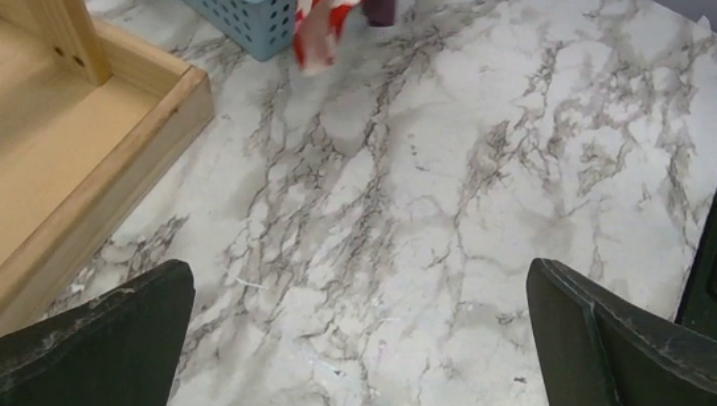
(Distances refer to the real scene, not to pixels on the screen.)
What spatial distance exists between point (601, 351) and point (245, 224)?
0.39 meters

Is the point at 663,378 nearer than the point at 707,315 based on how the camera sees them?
Yes

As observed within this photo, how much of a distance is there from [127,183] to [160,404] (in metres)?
0.33

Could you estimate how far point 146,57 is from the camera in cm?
47.0

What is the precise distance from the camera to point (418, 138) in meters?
0.53

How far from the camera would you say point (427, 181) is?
503 mm

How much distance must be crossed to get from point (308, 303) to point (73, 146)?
0.764 feet

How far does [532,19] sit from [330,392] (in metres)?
0.46

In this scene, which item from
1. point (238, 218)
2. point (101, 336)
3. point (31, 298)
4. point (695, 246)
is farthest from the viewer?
point (695, 246)

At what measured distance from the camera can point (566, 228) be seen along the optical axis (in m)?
0.49

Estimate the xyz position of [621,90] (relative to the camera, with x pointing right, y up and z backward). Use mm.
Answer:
(280, 120, -592)

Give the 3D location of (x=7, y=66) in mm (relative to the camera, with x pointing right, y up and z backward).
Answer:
(-303, 118, -508)

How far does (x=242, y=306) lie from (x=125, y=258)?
9.6 centimetres

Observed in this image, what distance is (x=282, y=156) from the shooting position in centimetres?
49.8

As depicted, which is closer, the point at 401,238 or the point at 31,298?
the point at 31,298

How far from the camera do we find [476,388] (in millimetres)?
414

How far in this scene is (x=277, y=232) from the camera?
1.511 ft

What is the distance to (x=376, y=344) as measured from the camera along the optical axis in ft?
1.39

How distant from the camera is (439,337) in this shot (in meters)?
0.43

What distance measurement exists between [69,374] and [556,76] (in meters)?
0.58

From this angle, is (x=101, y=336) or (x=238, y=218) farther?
(x=238, y=218)

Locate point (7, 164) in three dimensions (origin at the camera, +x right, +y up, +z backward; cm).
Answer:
(-27.4, 3.0, -45.9)

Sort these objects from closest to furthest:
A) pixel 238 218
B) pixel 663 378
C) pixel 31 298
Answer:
1. pixel 663 378
2. pixel 31 298
3. pixel 238 218
